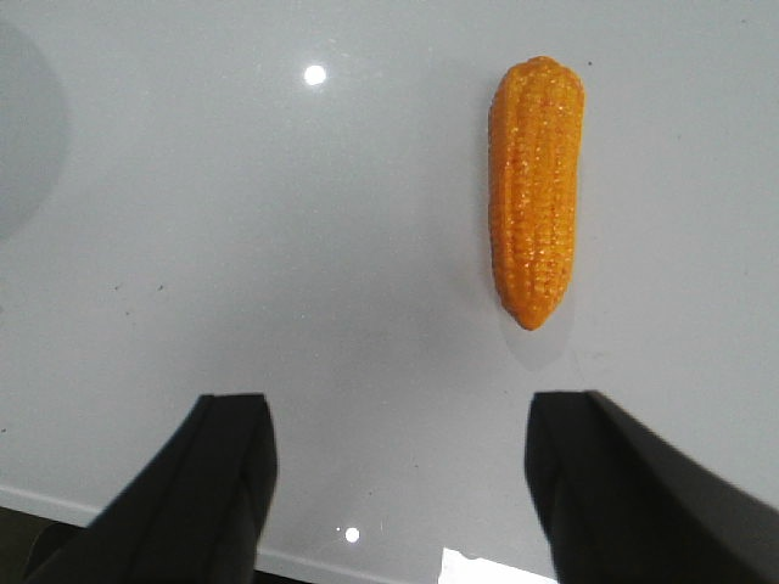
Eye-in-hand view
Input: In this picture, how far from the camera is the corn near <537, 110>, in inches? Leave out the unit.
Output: 11.6
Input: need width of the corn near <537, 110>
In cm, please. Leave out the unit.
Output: 4.0
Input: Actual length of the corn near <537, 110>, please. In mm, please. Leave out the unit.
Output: 135
